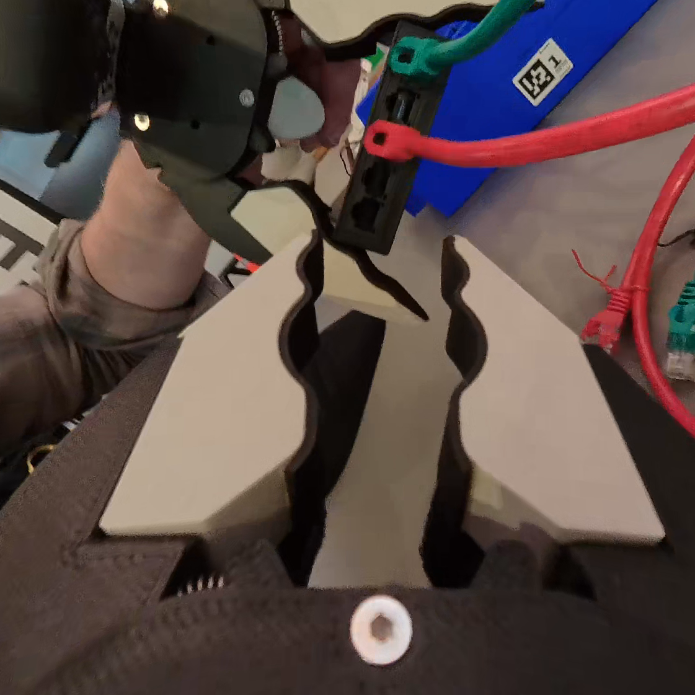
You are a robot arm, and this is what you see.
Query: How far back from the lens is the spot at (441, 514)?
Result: 9.5 in
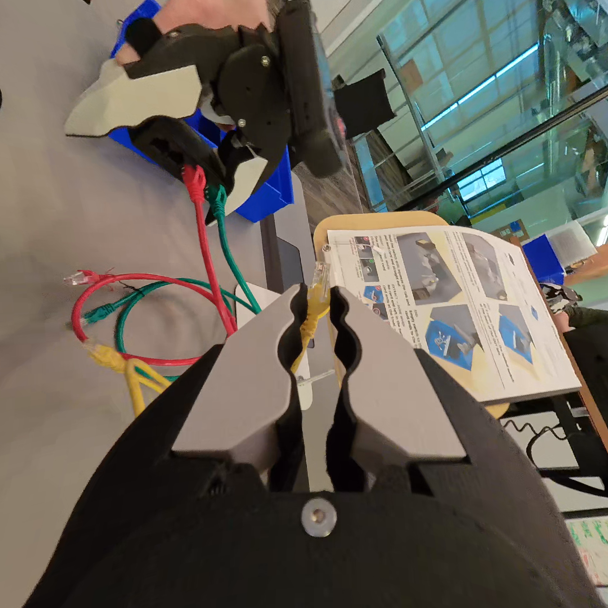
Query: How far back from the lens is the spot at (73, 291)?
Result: 12.9 in
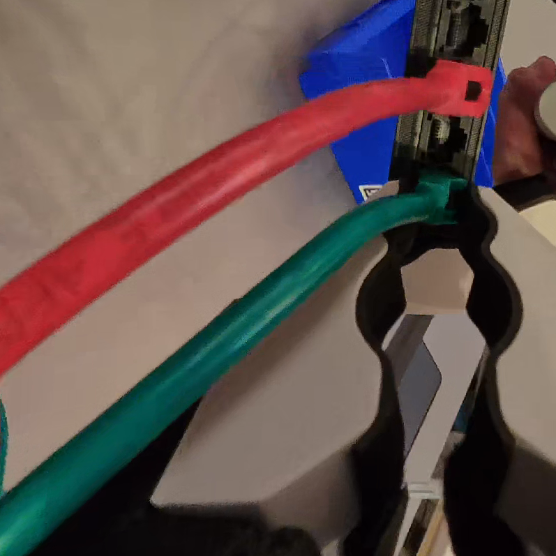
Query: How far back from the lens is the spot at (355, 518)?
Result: 3.0 in
